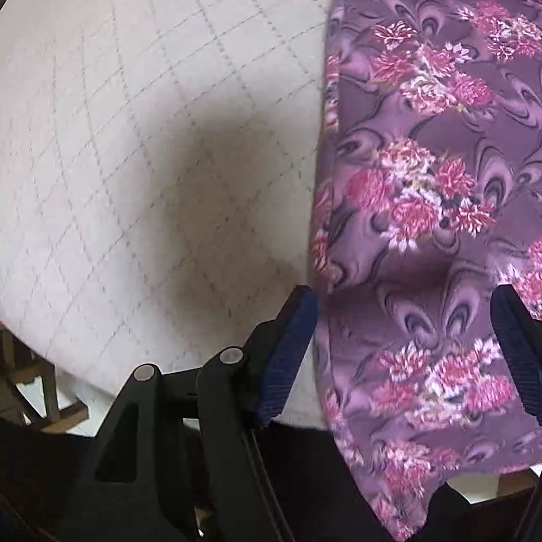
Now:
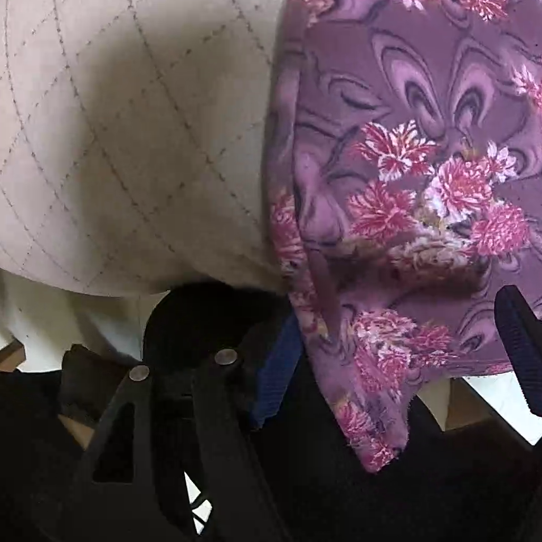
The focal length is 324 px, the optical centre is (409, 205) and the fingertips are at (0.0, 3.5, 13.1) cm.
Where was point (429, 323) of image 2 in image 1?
[439, 448]
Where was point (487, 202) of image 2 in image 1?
[476, 379]
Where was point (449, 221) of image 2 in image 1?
[445, 396]
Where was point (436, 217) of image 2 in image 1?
[435, 395]
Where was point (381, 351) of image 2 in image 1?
[406, 463]
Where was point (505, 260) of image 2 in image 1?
[494, 411]
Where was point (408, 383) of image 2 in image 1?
[431, 481]
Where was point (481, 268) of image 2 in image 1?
[474, 418]
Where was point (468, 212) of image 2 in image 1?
[460, 388]
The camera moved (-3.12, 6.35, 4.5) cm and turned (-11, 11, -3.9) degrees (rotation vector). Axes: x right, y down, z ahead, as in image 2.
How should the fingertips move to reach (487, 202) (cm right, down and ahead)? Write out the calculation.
Same point in image 1: (476, 379)
Lens distortion: too large to triangulate
Depth by eye: about 12.4 cm
Right of the camera = (x - centre x) * depth / focal length = (487 - 409) * 12.4 / 324 = 3.0 cm
Down from the camera = (y - centre y) * depth / focal length = (202 - 205) * 12.4 / 324 = -0.1 cm
Offset = (right, down, depth) - fingertips = (3.0, -0.1, 12.4) - (0.0, 3.5, 13.1) = (3.0, -3.6, -0.7) cm
Is that point where the fingertips would close? no
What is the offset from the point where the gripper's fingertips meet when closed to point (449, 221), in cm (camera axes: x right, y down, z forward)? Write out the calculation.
Same point in image 1: (445, 396)
Lens distortion: too large to triangulate
Depth by eye: about 12.0 cm
Right of the camera = (x - centre x) * depth / focal length = (449 - 409) * 12.0 / 324 = 1.5 cm
Down from the camera = (y - centre y) * depth / focal length = (221 - 205) * 12.0 / 324 = 0.6 cm
Offset = (right, down, depth) - fingertips = (1.5, 0.6, 12.0) - (0.0, 3.5, 13.1) = (1.5, -2.9, -1.1) cm
Is that point where the fingertips would close? no
